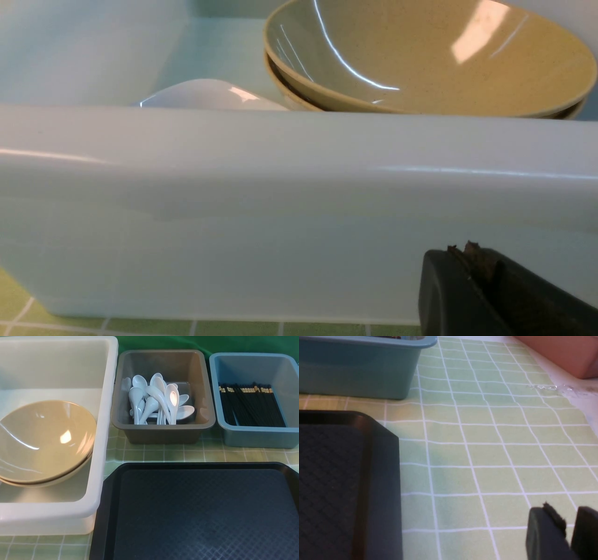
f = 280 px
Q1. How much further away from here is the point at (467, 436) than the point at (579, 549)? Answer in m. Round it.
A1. 0.22

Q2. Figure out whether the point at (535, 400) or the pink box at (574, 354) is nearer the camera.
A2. point at (535, 400)

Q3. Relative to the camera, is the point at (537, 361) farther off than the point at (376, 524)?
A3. Yes

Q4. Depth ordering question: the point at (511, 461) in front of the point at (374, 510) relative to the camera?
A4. No

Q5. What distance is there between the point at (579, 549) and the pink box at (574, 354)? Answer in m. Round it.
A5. 0.44

